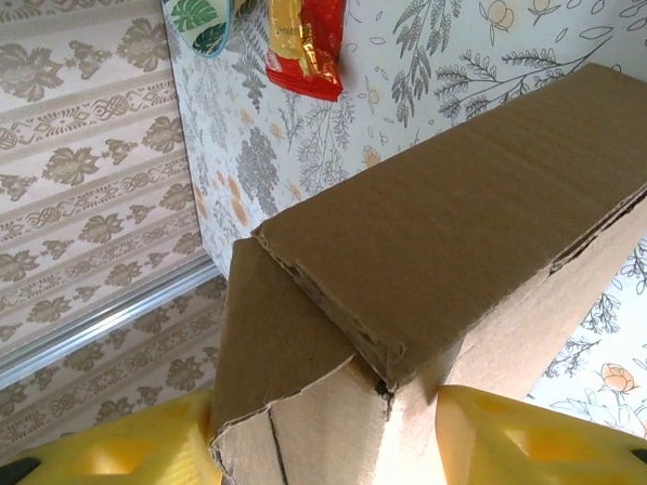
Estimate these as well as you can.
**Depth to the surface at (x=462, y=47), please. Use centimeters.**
21.0

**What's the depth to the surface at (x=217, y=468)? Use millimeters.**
84

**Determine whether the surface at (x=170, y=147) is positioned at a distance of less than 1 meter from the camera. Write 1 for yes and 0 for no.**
1

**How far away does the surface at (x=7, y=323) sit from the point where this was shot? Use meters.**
0.703

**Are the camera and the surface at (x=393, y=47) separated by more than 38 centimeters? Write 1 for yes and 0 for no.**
0

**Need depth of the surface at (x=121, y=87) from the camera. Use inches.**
21.3

